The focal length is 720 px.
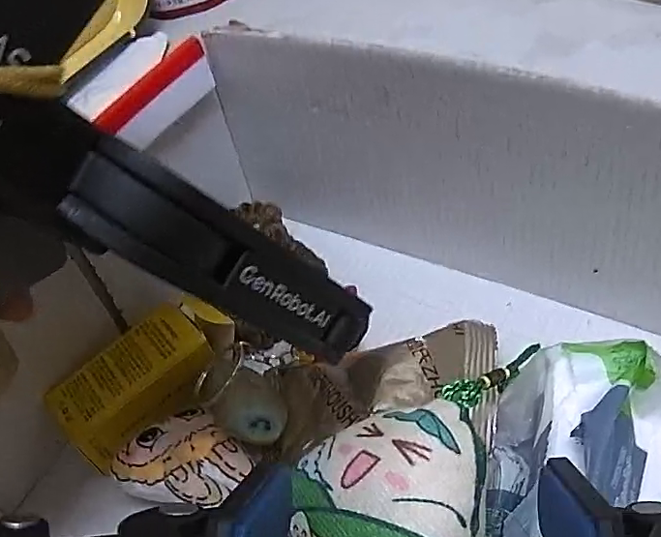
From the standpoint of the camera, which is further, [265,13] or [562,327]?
[265,13]

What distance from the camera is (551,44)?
1.413ft

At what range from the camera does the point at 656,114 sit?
0.208 meters

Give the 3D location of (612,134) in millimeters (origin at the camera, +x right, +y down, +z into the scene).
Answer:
(92, -45, 224)

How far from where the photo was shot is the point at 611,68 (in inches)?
15.89

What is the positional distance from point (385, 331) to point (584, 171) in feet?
0.362

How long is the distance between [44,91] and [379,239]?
228 mm

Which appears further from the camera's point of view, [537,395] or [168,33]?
[168,33]

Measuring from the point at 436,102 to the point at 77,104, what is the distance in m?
0.331

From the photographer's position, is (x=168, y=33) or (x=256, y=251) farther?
(x=168, y=33)

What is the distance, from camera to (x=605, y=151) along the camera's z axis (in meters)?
0.231

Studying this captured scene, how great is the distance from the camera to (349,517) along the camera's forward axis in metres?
0.176

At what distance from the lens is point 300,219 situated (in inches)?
14.18

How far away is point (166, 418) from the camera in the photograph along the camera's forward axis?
0.897 ft

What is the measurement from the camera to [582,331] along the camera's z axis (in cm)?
28.3

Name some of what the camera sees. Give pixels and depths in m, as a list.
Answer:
- green pouch (405,518): 0.169 m

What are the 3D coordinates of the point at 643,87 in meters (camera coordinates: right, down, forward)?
(0.179, -0.107, 0.384)

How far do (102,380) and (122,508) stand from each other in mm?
52
